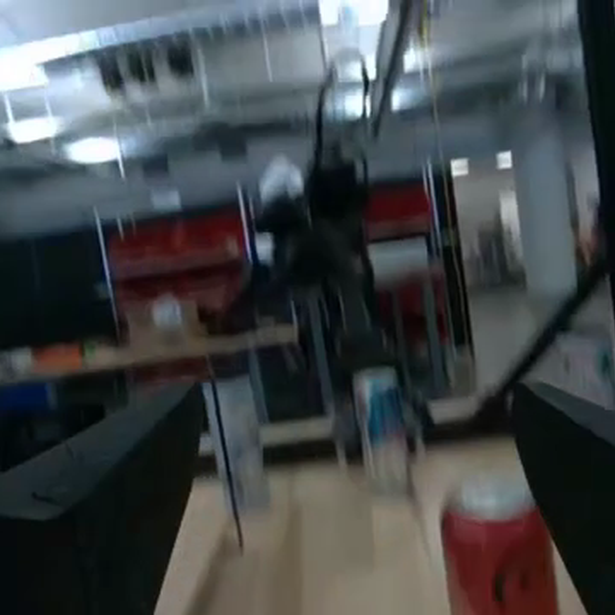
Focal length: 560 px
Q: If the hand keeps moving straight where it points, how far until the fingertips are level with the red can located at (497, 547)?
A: Estimated 14.1 centimeters.
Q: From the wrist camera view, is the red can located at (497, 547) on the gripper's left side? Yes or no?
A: No.
